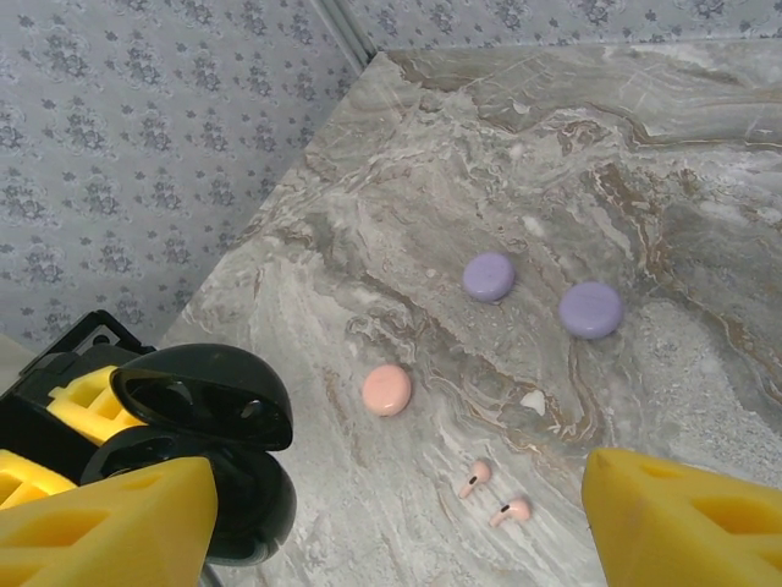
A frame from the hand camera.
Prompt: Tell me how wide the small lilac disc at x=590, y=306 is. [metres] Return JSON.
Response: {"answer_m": 0.048}

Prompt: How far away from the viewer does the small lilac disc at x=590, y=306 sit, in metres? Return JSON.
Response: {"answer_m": 0.386}

